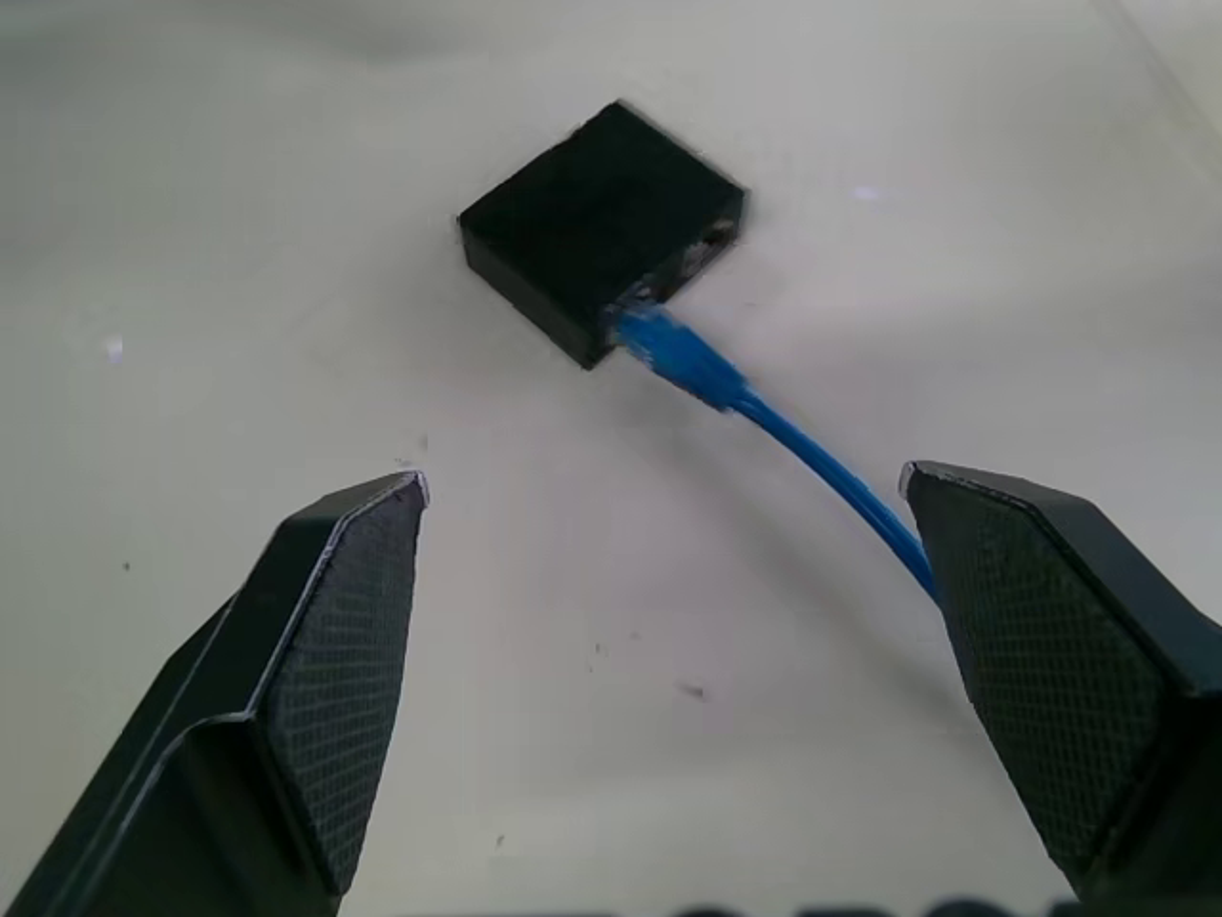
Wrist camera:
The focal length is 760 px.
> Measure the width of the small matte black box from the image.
56mm
